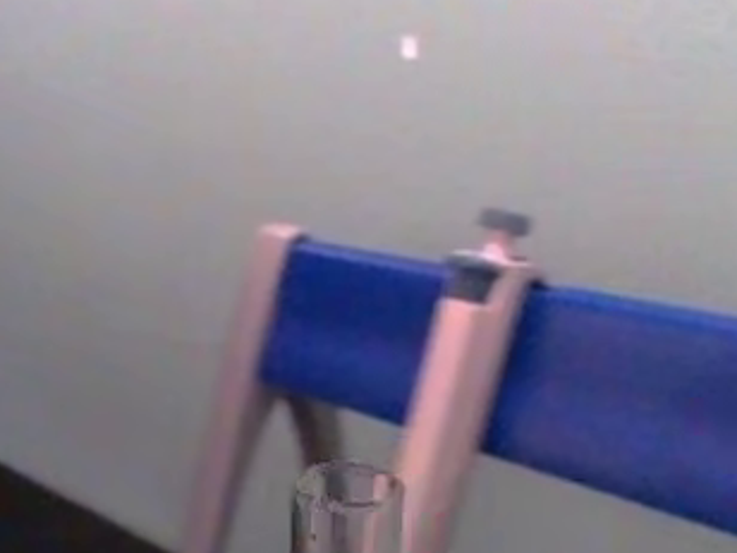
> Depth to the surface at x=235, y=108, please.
0.595 m
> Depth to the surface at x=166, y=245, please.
0.652 m
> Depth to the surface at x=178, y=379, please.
0.659 m
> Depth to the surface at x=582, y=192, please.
0.458 m
